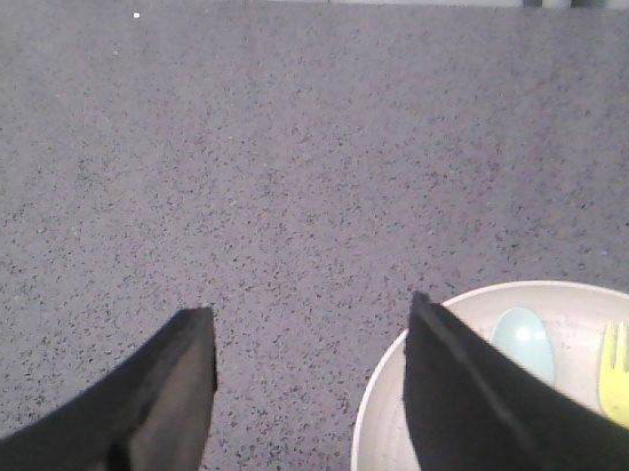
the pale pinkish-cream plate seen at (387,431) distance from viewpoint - 28 centimetres
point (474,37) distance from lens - 51 centimetres
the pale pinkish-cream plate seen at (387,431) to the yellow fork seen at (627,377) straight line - 13 centimetres
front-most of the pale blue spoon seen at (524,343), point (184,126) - the pale blue spoon seen at (524,343)
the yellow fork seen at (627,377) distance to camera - 29 centimetres
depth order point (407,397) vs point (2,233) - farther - point (2,233)
